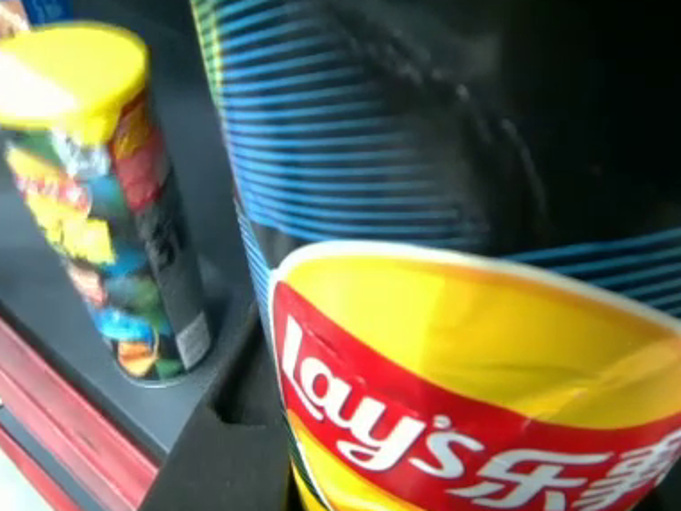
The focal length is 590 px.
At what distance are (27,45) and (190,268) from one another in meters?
0.136

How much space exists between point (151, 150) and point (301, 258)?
0.243 metres

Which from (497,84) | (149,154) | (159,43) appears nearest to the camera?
(497,84)

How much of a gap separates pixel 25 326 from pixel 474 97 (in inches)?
18.86

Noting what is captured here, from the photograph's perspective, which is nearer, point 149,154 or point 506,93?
point 506,93

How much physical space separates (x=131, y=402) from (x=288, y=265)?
0.378m

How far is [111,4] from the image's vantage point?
0.686 m

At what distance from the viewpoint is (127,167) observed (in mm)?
270

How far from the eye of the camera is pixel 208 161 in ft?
1.829

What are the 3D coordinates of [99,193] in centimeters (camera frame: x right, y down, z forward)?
(-10.8, -2.8, 27.3)

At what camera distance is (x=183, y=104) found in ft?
1.992

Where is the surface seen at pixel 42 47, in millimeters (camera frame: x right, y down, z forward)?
(-131, -92, 269)

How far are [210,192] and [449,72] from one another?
1.672ft

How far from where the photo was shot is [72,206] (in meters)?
0.279

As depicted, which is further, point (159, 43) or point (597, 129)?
point (159, 43)

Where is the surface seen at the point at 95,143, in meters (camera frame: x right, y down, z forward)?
(-0.102, -0.047, 0.253)

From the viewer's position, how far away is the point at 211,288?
1.510ft

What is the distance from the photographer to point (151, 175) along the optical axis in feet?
0.933

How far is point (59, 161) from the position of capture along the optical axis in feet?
0.847

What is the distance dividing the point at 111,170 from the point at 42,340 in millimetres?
233

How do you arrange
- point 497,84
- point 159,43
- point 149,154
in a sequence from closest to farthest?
point 497,84
point 149,154
point 159,43

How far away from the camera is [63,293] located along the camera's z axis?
46.9 cm

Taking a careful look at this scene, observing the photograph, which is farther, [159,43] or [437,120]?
[159,43]
